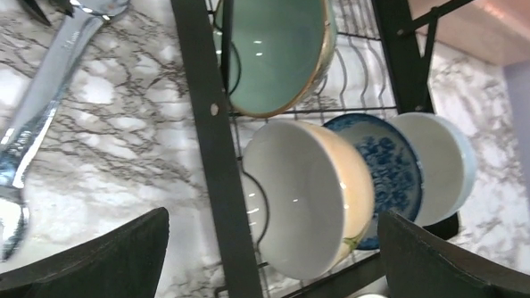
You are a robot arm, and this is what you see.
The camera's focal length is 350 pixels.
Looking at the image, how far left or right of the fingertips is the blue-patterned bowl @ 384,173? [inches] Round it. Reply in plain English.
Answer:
The TCP must translate sideways to align with the blue-patterned bowl @ 384,173, by 4 in right.
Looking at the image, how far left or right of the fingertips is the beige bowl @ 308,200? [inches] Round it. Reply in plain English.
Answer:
The TCP must translate sideways to align with the beige bowl @ 308,200, by 1 in right.
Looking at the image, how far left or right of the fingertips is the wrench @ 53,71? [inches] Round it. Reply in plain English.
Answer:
The TCP must translate sideways to align with the wrench @ 53,71, by 6 in left.
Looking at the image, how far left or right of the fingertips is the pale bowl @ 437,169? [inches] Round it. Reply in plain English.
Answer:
The TCP must translate sideways to align with the pale bowl @ 437,169, by 6 in right.
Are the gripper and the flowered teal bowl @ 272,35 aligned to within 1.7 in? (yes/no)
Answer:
Yes.
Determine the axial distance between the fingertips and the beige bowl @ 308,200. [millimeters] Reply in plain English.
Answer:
Along the gripper's pointing direction, the beige bowl @ 308,200 lies ahead of the fingertips by 82 mm.
